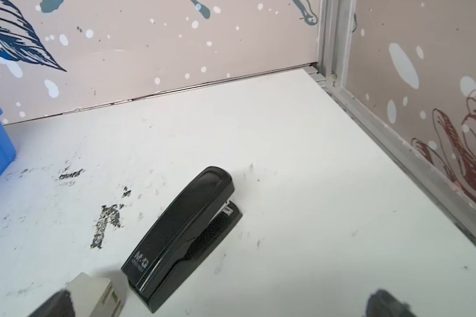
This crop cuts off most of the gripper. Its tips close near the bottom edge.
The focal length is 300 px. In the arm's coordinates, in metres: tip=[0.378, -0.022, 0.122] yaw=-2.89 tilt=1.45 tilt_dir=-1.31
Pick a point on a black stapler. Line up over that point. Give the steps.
Black stapler: pixel (185, 236)
Spot straight below the gripper: below the picture
Gap right in the picture ≈ -0.031 m
Gap up in the picture ≈ 0.087 m
Picture right, in the arm's axes = (cos(yaw), sin(yaw)) = (cos(-2.89), sin(-2.89)) = (-0.969, -0.249)
Picture up, in the arm's axes = (-sin(yaw), cos(yaw)) = (0.249, -0.969)
Move = gap right × picture right + gap up × picture up = -0.031 × (-0.969, -0.249) + 0.087 × (0.249, -0.969) = (0.052, -0.077) m
New position = tip + move = (0.378, -0.022) + (0.052, -0.077) = (0.430, -0.099) m
Length of the move = √(0.052² + (-0.077)²) = 0.093 m
Lined up to begin with (within 0.02 m)? 0.093 ≥ 0.02, so no
